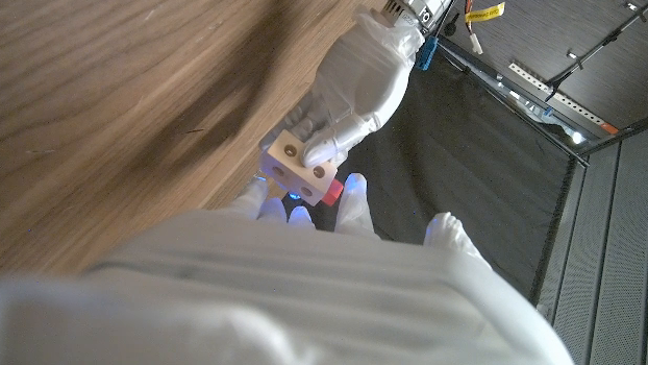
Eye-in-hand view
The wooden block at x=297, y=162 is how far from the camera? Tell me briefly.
Depth: 20.5cm.
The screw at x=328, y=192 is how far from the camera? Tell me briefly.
Depth: 21.4cm.
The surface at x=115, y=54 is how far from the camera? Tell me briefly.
Depth: 15.7cm.
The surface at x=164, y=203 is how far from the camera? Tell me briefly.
Depth: 27.3cm.
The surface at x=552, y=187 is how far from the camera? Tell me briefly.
Depth: 85.9cm.
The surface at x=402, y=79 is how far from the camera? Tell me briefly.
Depth: 21.0cm.
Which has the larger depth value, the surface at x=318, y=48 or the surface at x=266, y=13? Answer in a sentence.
The surface at x=318, y=48 sits farther back.
